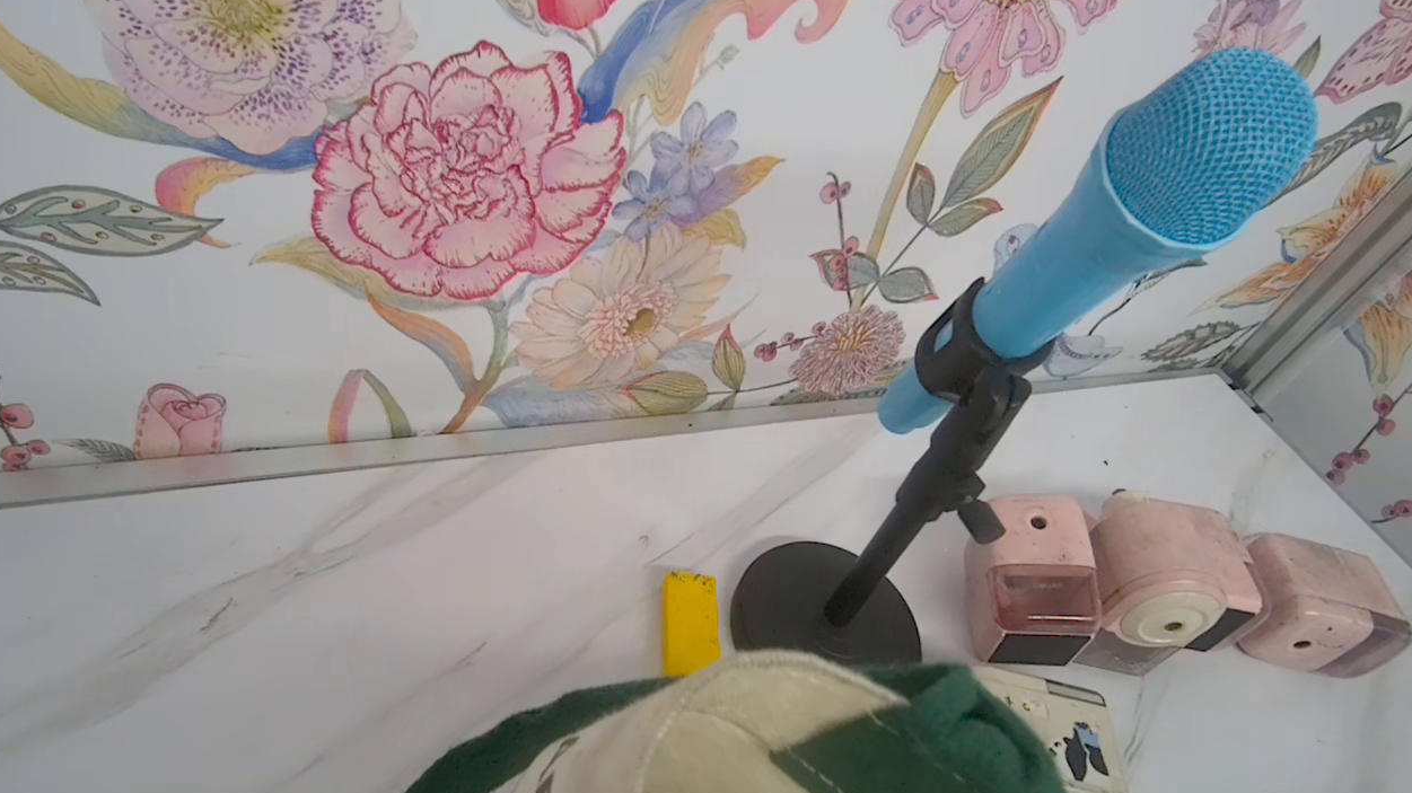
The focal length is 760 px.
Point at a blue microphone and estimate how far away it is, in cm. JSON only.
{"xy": [1195, 157], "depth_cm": 21.2}
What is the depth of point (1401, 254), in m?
0.627
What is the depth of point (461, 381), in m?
0.472
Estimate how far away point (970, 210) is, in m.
0.492
